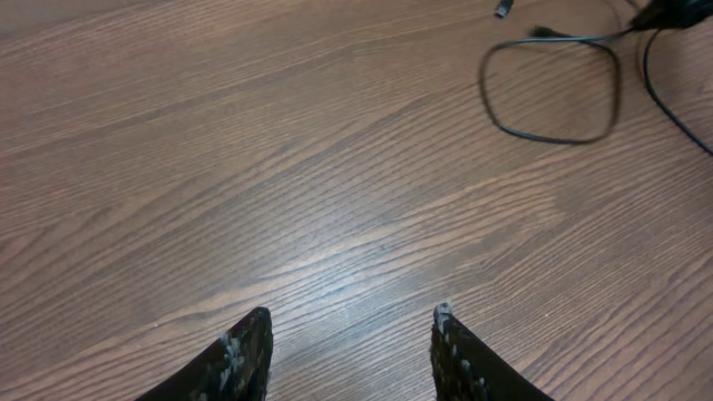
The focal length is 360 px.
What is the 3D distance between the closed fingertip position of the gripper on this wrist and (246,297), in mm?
247

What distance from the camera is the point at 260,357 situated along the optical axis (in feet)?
0.273

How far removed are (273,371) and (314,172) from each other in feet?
0.613

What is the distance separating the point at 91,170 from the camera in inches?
13.84

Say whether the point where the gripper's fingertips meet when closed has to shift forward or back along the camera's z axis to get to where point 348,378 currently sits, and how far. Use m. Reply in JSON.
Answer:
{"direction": "forward", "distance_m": 0.203}

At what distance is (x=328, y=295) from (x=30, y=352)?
0.241 meters

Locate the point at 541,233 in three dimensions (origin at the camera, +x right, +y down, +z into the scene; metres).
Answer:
(0.186, 0.033, 0.365)

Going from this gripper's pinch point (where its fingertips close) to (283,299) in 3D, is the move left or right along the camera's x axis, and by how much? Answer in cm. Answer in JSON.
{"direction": "left", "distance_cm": 6.5}

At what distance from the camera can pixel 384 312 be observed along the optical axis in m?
0.322

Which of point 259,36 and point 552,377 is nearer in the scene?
point 552,377

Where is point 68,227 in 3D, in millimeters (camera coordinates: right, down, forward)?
(-265, 24, 328)

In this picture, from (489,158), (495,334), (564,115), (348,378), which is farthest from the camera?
(564,115)

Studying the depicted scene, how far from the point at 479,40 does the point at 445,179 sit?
21.3 centimetres

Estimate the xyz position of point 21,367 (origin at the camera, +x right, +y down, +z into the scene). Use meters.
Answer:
(-0.264, 0.130, 0.283)

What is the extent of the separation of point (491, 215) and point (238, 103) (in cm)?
29.5

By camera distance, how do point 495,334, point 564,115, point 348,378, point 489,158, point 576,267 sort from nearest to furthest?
point 348,378 < point 495,334 < point 576,267 < point 489,158 < point 564,115

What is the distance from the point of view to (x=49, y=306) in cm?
30.1

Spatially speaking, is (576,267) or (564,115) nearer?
(576,267)

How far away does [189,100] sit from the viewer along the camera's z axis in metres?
0.392

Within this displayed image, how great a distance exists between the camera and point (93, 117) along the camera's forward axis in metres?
0.375

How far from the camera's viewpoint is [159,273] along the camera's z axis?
0.319m

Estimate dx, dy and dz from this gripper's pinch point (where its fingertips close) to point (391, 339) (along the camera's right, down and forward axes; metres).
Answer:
(0.030, 0.086, 0.218)

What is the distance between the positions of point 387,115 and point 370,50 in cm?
9.6

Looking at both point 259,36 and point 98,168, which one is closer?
point 98,168

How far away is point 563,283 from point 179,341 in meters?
0.350

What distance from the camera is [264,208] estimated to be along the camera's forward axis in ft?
1.150

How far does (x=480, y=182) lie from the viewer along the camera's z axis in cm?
38.1
